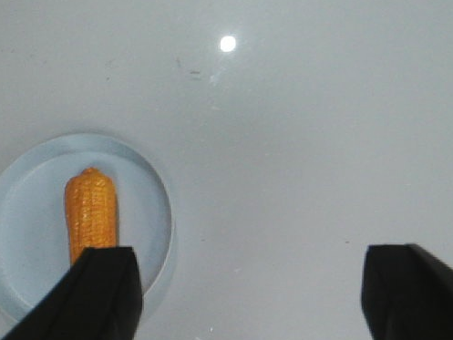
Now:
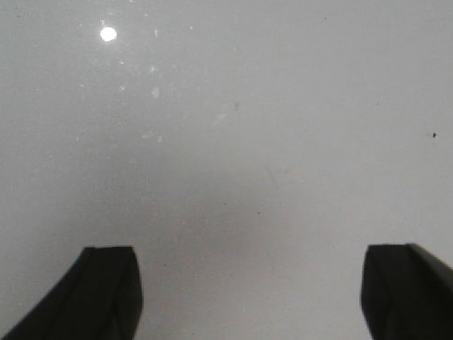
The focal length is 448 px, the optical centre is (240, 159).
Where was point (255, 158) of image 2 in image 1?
out of view
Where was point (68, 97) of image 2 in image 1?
[226, 325]
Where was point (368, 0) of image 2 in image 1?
out of view
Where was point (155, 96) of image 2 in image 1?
out of view
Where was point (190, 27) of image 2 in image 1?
[334, 290]
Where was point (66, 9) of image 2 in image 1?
[242, 245]
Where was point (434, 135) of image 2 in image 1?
out of view
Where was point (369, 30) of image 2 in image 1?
out of view
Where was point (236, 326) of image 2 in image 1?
out of view
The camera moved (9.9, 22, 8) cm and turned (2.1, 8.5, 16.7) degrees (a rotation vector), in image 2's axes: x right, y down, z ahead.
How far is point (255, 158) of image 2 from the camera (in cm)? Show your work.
Same point in image 1: out of view, so can't triangulate
Depth ≈ 32.6 cm
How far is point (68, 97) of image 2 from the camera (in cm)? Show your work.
Same point in image 1: (226, 325)
Lens distortion: small
Without the rotation = (226, 325) rotated by (-2.1, -8.5, -16.7) degrees = (211, 352)
Parallax in y = 352 - 97 = 255 px
Pixels from centre = 352 - 159 = 193 px
Depth = (focal length × move down - pixels from centre × move ahead) / parallax = (448 × 22 - 193 × 8) / 255 = (9856 - 1544) / 255 = 8312 / 255 = 32.6 cm
